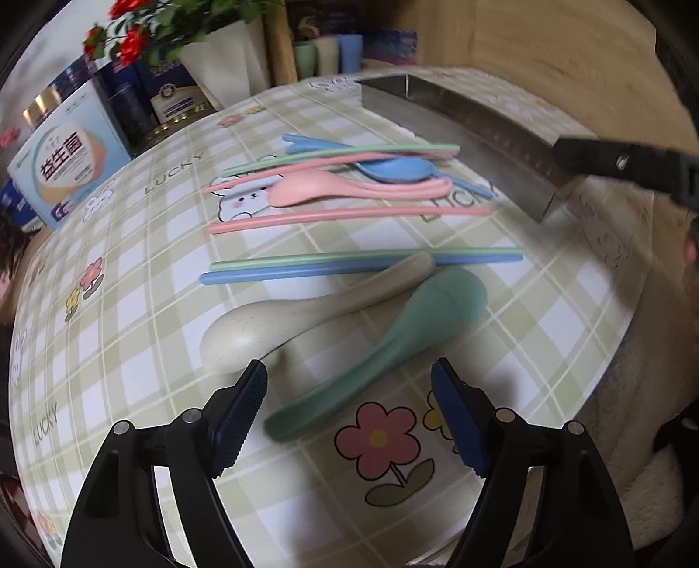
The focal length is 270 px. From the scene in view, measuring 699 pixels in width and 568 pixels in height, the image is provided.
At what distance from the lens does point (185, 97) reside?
462 mm

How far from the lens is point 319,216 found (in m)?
0.191

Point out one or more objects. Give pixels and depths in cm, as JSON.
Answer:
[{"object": "cream spoon", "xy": [279, 321], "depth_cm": 14.7}, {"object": "steel slotted tray", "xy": [459, 130], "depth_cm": 19.9}, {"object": "blue spoon", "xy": [393, 168], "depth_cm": 20.4}, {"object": "pink spoon", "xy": [315, 189], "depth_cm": 19.1}, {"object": "teal spoon", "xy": [393, 341], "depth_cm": 13.0}, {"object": "pink chopstick", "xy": [349, 216], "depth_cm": 19.1}]

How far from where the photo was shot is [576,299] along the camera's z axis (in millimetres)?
145

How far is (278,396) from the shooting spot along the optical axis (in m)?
0.131

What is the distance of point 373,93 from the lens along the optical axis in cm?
26.4

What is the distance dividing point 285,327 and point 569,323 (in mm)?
187

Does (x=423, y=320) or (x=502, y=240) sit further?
(x=502, y=240)

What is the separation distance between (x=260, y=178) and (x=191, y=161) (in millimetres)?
145

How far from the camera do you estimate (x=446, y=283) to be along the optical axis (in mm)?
143

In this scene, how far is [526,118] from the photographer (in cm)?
31.1

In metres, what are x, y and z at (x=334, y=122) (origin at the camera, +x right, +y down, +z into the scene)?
(-0.015, -0.205, 0.282)

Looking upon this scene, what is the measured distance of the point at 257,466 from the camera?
111 mm

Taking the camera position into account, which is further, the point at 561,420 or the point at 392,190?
the point at 392,190

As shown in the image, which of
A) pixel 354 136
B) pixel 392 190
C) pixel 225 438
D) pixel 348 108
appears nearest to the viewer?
pixel 225 438

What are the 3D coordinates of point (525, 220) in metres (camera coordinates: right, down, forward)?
(0.150, -0.059, 0.184)

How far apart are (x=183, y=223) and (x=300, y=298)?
148mm

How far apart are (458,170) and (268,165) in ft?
0.582
